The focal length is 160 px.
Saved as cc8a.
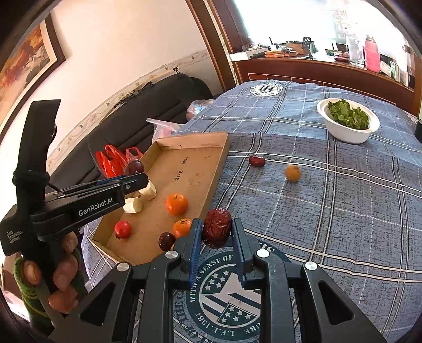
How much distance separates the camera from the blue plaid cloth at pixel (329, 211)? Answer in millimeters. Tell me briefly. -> I'd estimate 182 millimetres.
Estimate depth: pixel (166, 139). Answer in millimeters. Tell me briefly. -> I'd say 389 millimetres.
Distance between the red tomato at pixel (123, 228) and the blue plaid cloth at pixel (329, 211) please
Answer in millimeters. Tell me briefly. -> ~329 millimetres
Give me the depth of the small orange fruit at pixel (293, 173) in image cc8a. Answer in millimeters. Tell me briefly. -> Somewhere near 226 millimetres.
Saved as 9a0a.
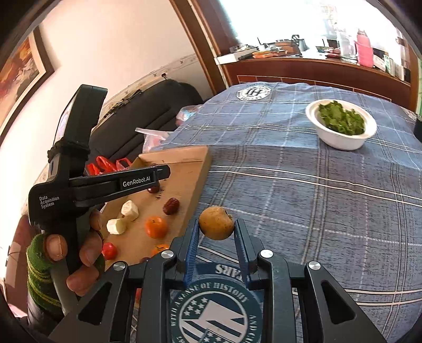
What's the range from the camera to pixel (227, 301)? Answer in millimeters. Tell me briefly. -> Maybe 151 millimetres.
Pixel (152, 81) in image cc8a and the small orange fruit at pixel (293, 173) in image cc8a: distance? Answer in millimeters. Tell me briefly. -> Best guess: 1355 millimetres.
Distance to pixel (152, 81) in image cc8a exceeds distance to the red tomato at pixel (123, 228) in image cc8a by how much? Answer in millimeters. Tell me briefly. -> 851 millimetres behind.
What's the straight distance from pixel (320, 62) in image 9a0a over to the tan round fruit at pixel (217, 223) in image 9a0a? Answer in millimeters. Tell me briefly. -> Roughly 785 millimetres.
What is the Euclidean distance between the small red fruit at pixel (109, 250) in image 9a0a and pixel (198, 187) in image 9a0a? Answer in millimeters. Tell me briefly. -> ~202 millimetres
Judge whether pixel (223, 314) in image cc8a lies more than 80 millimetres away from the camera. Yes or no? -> yes
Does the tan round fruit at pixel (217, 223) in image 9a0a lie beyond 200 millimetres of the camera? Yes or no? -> no
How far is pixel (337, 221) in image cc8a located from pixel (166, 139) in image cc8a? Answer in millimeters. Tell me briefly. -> Estimated: 398 millimetres.
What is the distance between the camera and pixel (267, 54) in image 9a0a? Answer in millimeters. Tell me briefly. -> 639 millimetres from the camera.
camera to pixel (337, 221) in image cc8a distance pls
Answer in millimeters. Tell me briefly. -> Around 168 millimetres.
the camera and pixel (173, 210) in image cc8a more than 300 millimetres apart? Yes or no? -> no
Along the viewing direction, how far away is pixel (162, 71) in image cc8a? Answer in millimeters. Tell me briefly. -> Depth: 1131 millimetres.
